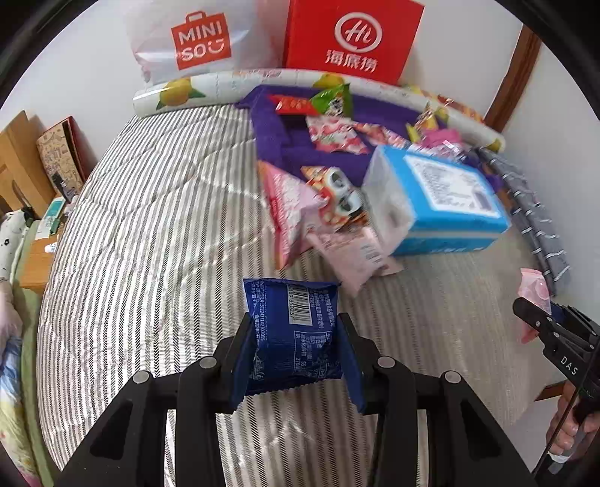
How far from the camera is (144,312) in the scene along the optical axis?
0.14 metres

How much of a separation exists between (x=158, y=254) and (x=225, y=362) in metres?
0.13

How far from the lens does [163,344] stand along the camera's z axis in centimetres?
13.4

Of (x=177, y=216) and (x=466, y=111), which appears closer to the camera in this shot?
(x=177, y=216)

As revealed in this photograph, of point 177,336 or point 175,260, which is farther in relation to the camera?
point 175,260

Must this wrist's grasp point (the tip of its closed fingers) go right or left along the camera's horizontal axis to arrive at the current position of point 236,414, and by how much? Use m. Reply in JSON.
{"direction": "left", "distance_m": 0.038}

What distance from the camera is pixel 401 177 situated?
0.16 m

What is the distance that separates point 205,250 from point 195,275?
0.074 ft

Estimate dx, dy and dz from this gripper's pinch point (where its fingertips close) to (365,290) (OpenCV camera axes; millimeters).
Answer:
(55, -11, 44)

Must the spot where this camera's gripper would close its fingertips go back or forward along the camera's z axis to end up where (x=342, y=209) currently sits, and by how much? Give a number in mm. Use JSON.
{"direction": "forward", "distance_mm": 31}

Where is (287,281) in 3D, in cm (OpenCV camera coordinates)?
(-0.5, 1.2, 12.3)

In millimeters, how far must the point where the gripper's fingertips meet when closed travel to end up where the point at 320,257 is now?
68

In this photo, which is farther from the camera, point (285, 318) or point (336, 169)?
point (336, 169)

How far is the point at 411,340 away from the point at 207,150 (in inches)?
11.48

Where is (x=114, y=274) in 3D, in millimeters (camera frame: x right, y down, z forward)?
(-155, 12, 152)

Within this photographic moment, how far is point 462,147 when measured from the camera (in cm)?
23.3

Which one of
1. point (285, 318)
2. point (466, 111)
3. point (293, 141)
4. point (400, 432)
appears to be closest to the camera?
point (400, 432)

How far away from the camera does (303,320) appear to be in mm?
110

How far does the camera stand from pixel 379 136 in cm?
26.9

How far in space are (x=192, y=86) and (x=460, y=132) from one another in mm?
559

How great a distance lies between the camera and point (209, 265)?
16.9 centimetres

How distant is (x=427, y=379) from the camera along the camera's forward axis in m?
0.07

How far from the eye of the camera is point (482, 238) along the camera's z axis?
0.19 metres

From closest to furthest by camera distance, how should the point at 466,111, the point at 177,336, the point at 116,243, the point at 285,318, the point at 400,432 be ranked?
the point at 400,432 < the point at 285,318 < the point at 177,336 < the point at 116,243 < the point at 466,111

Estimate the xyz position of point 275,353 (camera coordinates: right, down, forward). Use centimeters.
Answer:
(-1.0, 4.3, 10.0)

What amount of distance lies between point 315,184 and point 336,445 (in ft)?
0.60
